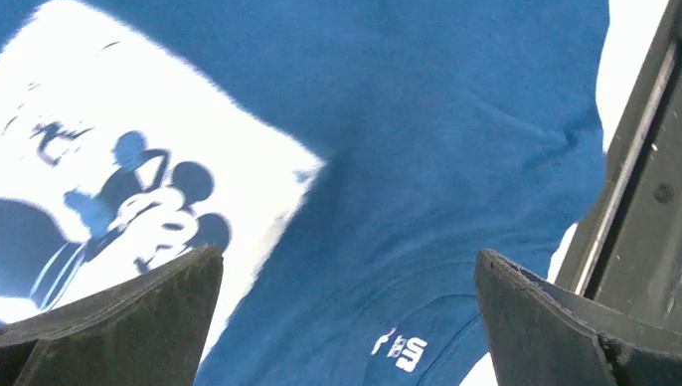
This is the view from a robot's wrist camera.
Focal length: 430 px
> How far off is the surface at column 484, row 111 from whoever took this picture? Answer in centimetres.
28.0 cm
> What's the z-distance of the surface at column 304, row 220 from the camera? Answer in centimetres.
26.6 cm
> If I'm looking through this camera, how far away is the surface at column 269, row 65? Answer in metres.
0.261 m
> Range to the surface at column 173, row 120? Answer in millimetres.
257 mm
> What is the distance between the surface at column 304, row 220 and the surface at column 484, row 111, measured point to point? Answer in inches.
5.4 in
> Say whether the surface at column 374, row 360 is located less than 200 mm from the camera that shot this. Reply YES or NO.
NO
